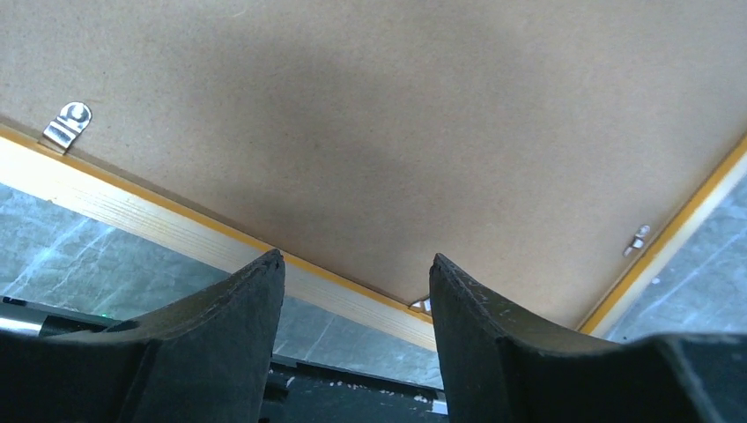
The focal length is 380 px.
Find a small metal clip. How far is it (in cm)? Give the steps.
Pixel: (63, 129)
Edges: (49, 147), (84, 104)
Span in the image = √((84 - 49)² + (147 - 104)²) = 55 px
Actual span ≈ 1.9 cm
Distance = focal length × actual span / span in the image = 380 × 1.9 / 55 = 13.1 cm
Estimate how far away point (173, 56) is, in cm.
12.7
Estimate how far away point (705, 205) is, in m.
0.238
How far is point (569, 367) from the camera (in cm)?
4.5
